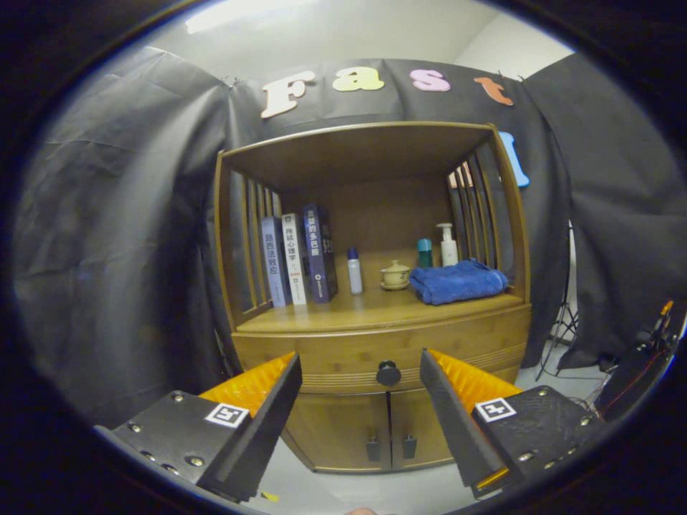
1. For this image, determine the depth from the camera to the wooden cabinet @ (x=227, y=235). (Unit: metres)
0.408 m
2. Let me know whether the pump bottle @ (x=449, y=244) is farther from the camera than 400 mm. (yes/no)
yes
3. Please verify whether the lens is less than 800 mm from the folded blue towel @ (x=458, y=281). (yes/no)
yes
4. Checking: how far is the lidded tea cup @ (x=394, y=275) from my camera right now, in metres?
0.590 m
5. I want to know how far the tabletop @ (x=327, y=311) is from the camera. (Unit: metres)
0.463 m
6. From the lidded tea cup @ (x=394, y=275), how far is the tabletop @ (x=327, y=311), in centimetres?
22.1 cm
